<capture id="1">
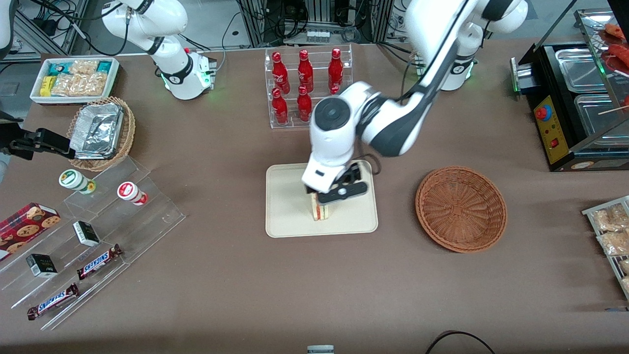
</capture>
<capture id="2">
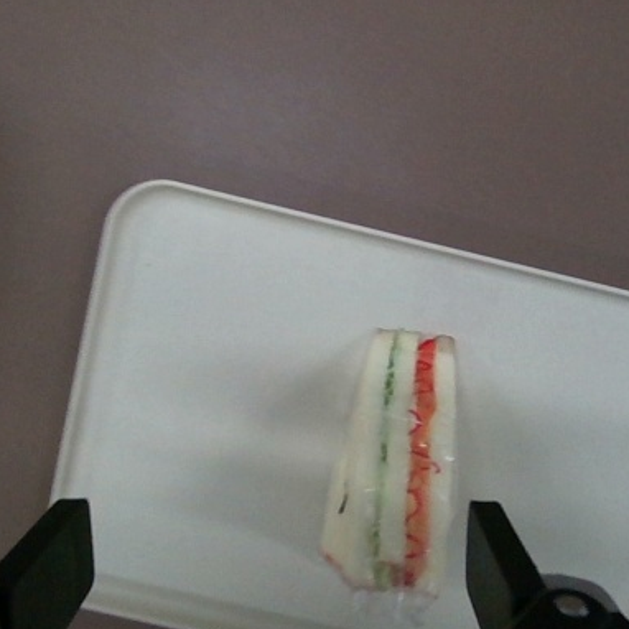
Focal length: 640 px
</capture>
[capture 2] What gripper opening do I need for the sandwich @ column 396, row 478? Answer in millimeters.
66 mm
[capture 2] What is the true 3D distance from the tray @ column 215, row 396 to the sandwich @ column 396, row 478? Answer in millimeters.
120 mm
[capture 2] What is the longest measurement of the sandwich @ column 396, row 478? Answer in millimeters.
142 mm
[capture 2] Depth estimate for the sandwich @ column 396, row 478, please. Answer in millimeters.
332 mm
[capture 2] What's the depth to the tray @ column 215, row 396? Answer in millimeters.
382 mm
